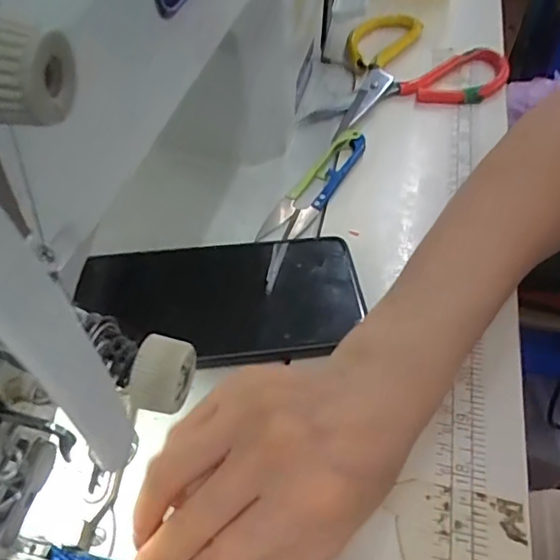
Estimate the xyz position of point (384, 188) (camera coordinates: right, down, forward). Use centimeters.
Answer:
(7.3, -6.3, 37.0)

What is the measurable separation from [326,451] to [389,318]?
0.086 meters

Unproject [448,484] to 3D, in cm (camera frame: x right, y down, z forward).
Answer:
(7.9, 9.6, 25.0)

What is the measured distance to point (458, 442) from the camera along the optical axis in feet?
0.860

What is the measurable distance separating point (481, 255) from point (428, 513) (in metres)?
0.126

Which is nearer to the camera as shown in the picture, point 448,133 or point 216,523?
point 216,523

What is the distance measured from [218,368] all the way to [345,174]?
6.68 inches

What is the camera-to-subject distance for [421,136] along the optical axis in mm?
399

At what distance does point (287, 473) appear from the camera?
0.188 metres

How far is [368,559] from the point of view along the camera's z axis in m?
0.230

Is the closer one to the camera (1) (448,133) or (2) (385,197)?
(2) (385,197)

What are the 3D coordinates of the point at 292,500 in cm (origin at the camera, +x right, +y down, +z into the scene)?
(0.4, 7.6, 18.5)

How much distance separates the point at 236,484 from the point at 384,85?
0.342m

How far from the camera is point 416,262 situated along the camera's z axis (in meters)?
0.285

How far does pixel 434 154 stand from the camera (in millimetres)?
390

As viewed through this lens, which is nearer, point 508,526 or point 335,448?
point 335,448

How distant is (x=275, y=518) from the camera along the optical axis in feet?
0.611

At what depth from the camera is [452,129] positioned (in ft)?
1.348

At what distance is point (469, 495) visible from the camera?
247 millimetres

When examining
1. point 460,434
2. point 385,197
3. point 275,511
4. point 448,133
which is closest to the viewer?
point 275,511

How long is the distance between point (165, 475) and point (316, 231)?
19.5 cm

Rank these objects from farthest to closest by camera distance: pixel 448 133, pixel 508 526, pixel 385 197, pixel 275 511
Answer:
pixel 448 133, pixel 385 197, pixel 508 526, pixel 275 511

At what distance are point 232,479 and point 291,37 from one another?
25.8 cm
